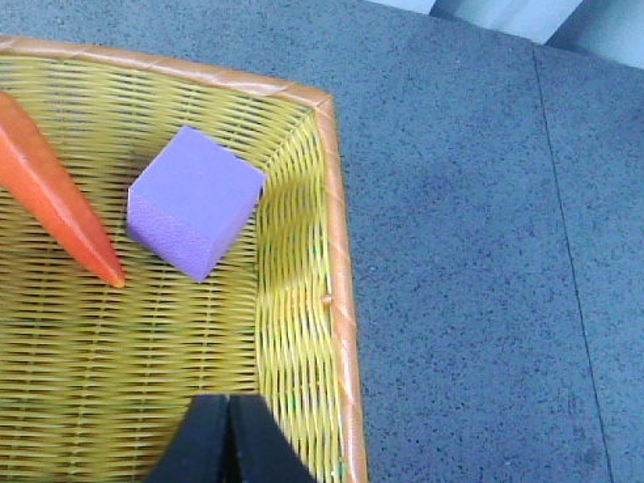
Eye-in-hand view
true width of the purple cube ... 0.067 m
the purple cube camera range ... 0.372 m
